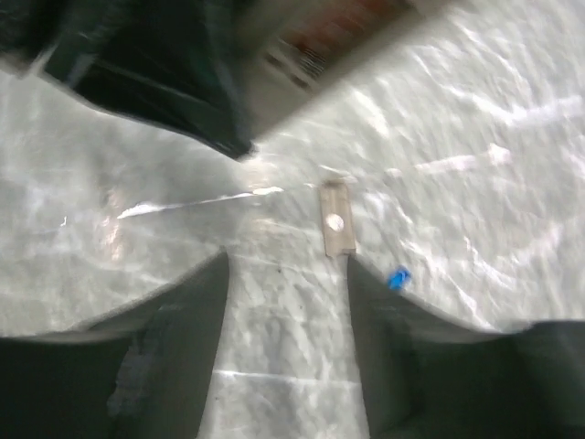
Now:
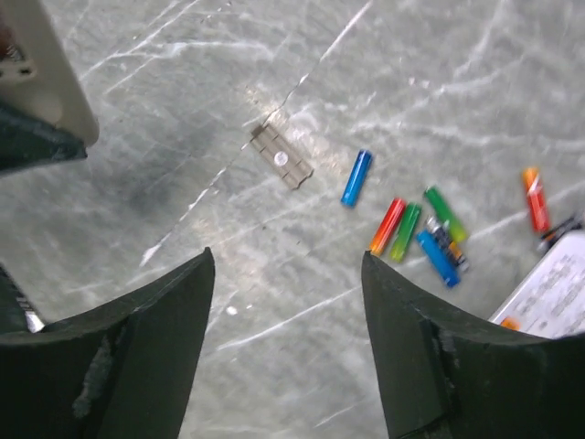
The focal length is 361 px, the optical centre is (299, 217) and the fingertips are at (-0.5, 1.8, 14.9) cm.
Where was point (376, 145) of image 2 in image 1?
[414, 270]
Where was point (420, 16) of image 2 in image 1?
[501, 198]
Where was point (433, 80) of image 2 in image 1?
[480, 254]
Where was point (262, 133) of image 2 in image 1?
[333, 187]
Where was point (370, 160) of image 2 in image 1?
[404, 281]
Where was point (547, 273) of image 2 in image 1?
out of view
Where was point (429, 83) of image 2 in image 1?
[477, 253]
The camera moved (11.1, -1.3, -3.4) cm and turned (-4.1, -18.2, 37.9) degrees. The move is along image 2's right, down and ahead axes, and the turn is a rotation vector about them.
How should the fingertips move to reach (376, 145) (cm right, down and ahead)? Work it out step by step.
In image 1: (414, 270)
Lens distortion: small
Corrected for the turn = (414, 270) rotated by (4.1, 18.2, -37.9) degrees = (553, 115)
Disparity in x = 553 − 376 = 177 px
Pixels from centre = 553 − 299 = 254 px
Depth = (focal length × move right − pixels from centre × move ahead) / disparity = (361 × 11.1 − 254 × (-3.4)) / 177 = (4007.1 − (-863.6)) / 177 = 4870.7 / 177 = 27.5 cm
Right of the camera = (x − centre x) × depth / focal length = (376 − 299) × 27.5 / 361 = 5.9 cm
Down from the camera = (y − centre y) × depth / focal length = (145 − 217) × 27.5 / 361 = -5.5 cm
Offset = (right, down, depth) − fingertips = (5.9, -5.5, 27.5) − (-0.5, 1.8, 14.9) = (6.4, -7.3, 12.6) cm
Between the fingers? no
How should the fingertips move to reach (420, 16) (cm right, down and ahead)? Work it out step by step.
In image 1: (501, 198)
Lens distortion: small
Corrected for the turn = (501, 198) rotated by (4.1, 18.2, -37.9) degrees = (601, -33)
Disparity in x = 601 − 420 = 181 px
Pixels from centre = 601 − 299 = 302 px
Depth = (focal length × move right − pixels from centre × move ahead) / disparity = (361 × 11.1 − 302 × (-3.4)) / 181 = (4007.1 − (-1026.8)) / 181 = 5033.9 / 181 = 27.8 cm
Right of the camera ≈ 9.5 cm
Down from the camera ≈ -15.7 cm
Offset = (right, down, depth) − fingertips = (9.5, -15.7, 27.8) − (-0.5, 1.8, 14.9) = (10.0, -17.5, 12.9) cm
Between the fingers? no
